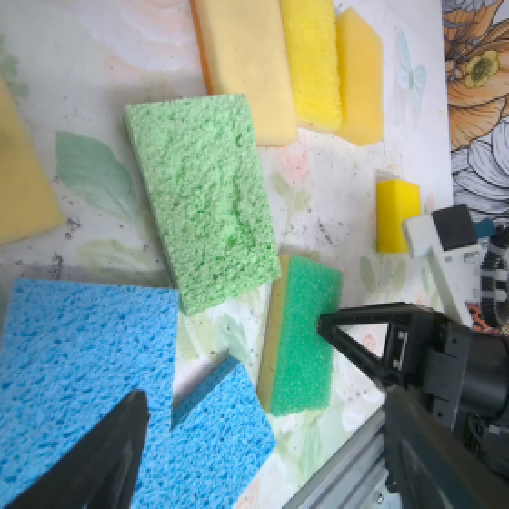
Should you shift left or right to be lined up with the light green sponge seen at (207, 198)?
Looks like left.
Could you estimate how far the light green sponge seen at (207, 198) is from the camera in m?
I'd estimate 0.172 meters.
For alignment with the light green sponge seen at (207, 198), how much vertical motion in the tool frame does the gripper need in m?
Should be 0.034 meters up.
